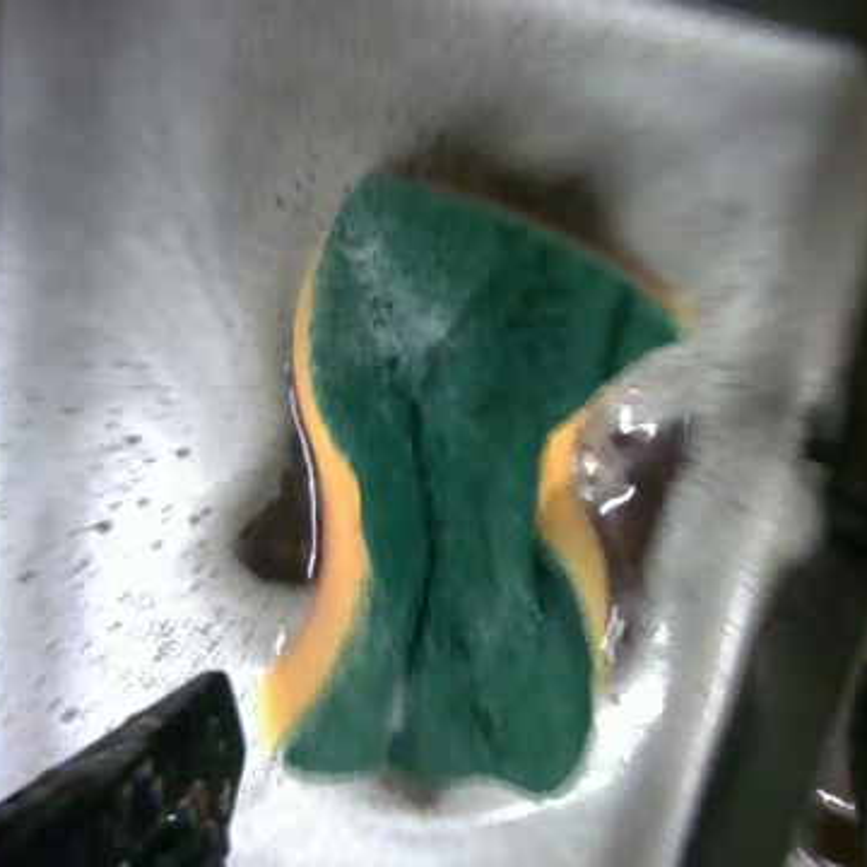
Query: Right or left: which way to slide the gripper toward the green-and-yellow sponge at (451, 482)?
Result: left
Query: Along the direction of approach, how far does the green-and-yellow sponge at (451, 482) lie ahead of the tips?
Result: 0.051 m
